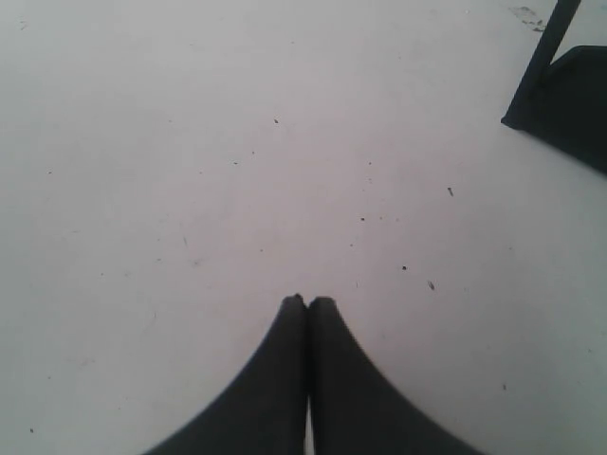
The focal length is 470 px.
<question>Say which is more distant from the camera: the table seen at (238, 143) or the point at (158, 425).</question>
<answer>The table seen at (238, 143).</answer>
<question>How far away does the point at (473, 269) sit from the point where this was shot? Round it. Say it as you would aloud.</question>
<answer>Twenty-eight centimetres.</answer>
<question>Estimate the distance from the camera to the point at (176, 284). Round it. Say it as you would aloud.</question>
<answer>Twenty-six centimetres.</answer>
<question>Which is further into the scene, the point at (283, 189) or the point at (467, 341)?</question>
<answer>The point at (283, 189).</answer>
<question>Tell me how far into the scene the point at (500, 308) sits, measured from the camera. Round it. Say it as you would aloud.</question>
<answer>Twenty-six centimetres.</answer>
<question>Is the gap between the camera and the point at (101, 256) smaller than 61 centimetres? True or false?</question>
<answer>True.</answer>
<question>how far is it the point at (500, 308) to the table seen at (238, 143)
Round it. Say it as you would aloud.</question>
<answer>Twenty-one centimetres.</answer>
